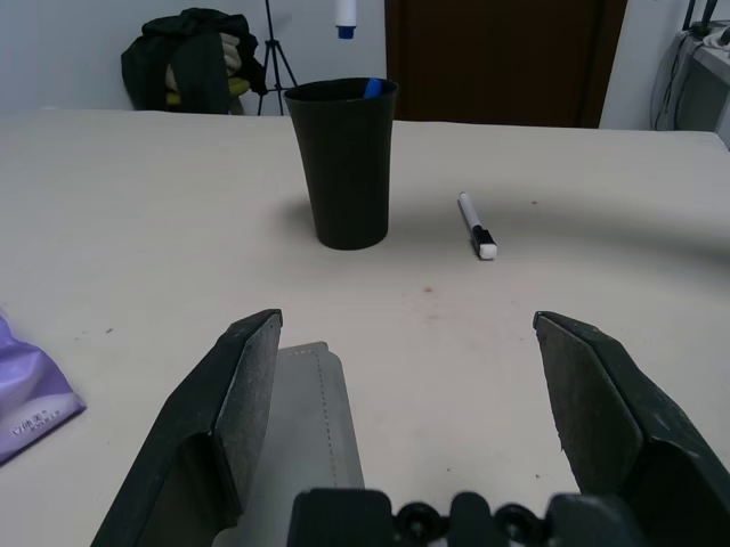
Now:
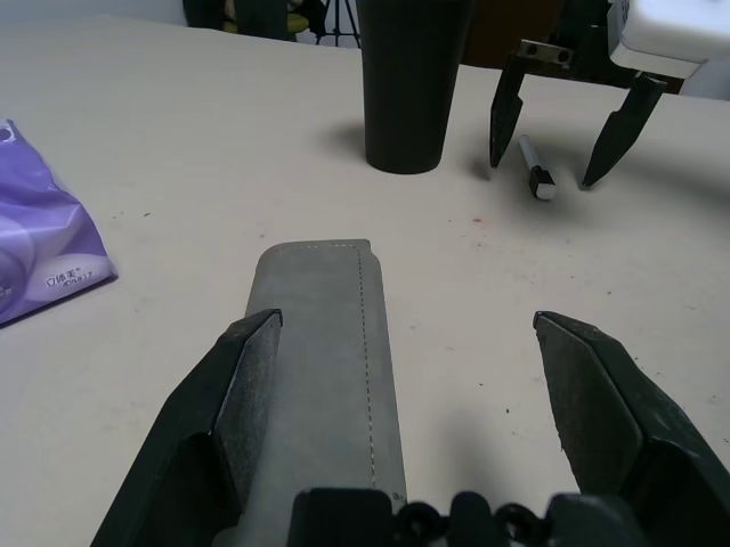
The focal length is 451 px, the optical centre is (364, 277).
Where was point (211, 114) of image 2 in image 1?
[163, 208]
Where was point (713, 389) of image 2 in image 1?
hidden
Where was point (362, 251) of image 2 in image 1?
[320, 355]
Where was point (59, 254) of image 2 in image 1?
[24, 402]
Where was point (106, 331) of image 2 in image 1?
[79, 471]
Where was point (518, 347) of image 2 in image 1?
[478, 423]
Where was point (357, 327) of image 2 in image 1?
[323, 440]
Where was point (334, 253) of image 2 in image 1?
[294, 360]
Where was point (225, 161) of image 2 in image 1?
[181, 259]
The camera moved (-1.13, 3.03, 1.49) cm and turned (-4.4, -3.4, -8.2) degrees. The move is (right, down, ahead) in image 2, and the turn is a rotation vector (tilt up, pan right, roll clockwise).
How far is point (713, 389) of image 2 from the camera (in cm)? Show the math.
In image 1: hidden, so can't triangulate
Estimated depth ≈ 18.3 cm
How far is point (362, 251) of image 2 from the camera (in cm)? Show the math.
In image 1: (320, 355)
Lens distortion: small
Without the rotation = (320, 355) rotated by (4.4, 3.4, 8.2) degrees = (339, 315)
Parallax in y = 315 − 251 = 64 px
Pixels from centre = 315 − 277 = 38 px
Depth = (focal length × move down − pixels from centre × move ahead) / parallax = (451 × 3.03 − 38 × 1.49) / 64 = (1366.53 − 56.62) / 64 = 1309.91 / 64 = 20.5 cm
